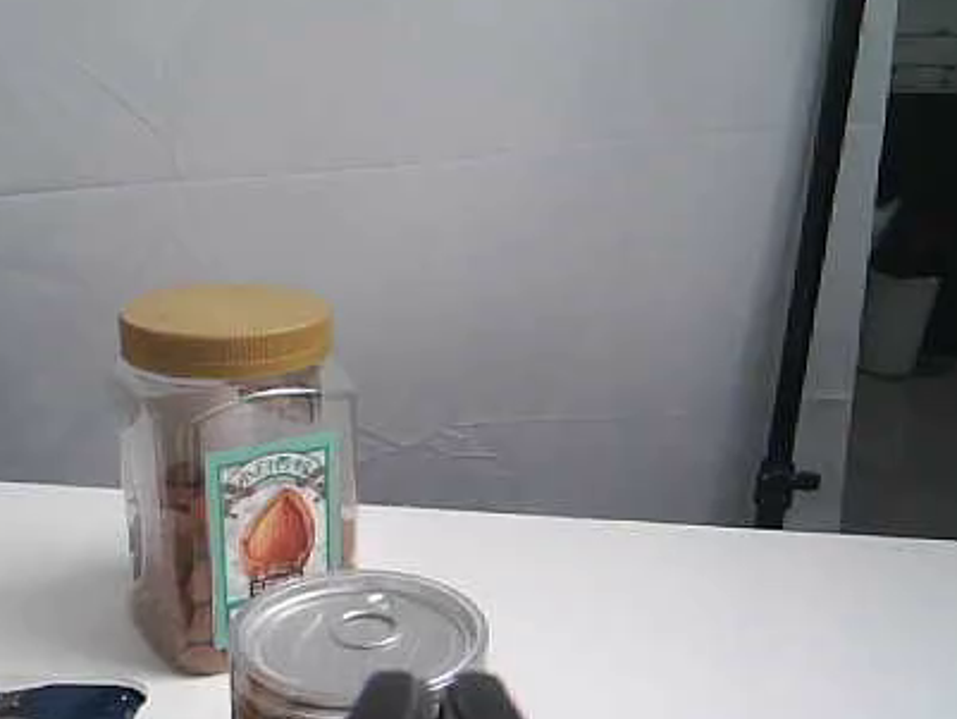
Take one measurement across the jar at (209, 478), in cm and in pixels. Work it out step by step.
Physical size ≈ 10.7 cm
Edge pixels: (122, 481), (354, 475)
Size in the image = √((354 − 122)² + (481 − 475)²) = 232 px
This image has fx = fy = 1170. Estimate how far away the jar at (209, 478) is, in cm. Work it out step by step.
Distance = focal length × physical size ÷ size in the image = 1170 × 10.7 ÷ 232 = 54.0 cm
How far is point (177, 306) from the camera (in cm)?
52.8
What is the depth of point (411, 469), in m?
1.006
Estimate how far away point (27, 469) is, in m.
1.021
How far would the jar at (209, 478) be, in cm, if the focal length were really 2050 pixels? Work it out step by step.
Distance = focal length × physical size ÷ size in the image = 2050 × 10.7 ÷ 232 = 94.5 cm
